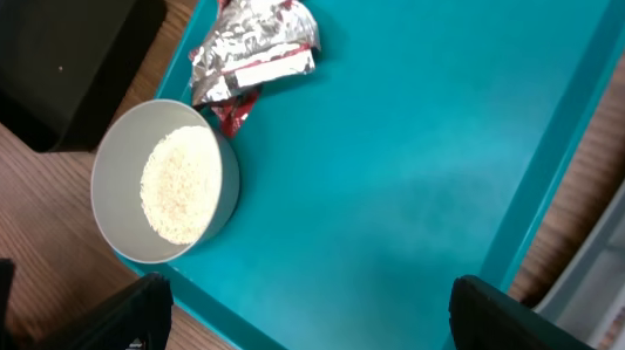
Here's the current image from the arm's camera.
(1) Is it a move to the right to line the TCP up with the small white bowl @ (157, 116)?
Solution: No.
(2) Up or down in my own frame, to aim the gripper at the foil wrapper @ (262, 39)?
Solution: The gripper should go up.
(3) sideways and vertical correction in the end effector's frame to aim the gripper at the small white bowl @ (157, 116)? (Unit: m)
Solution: Go 0.122 metres left and 0.026 metres down.
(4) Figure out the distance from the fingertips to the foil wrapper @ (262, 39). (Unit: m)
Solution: 0.228 metres away.
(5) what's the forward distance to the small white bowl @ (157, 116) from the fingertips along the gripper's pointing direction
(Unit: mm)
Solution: Roughly 216 millimetres ahead of the tips.
